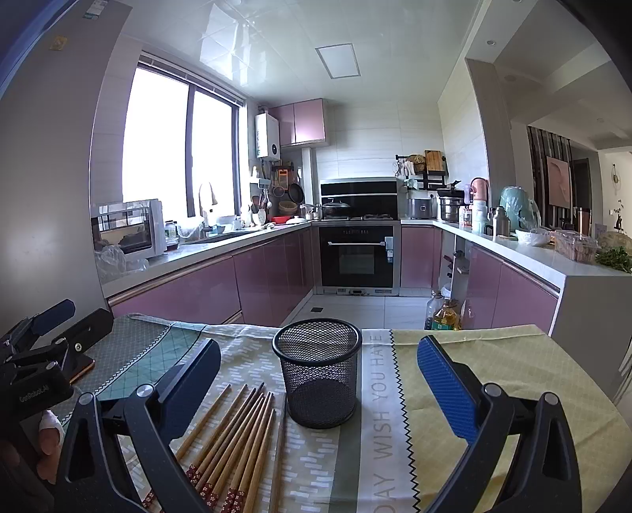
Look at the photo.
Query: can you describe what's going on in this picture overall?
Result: it's a kitchen with pinkish-purple cabinets, pale counters and a big bright window on the left. in front there's a table with a patterned cloth, holding a black mesh cup and a bunch of wooden chopsticks. gripper jaws with blue pads reach in from the sides.
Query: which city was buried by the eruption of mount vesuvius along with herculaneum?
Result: pompeii was buried in that eruption in 79 ad.
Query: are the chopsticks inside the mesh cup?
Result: no, they're lying on the table
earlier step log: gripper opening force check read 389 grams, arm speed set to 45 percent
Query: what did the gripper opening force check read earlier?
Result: it read 389 grams.
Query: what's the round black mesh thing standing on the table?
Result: a mesh pen holder or cup
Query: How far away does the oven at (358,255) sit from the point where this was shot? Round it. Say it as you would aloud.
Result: two hundred forty-two centimetres
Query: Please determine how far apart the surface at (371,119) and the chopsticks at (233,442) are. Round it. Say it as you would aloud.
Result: three hundred thirteen centimetres
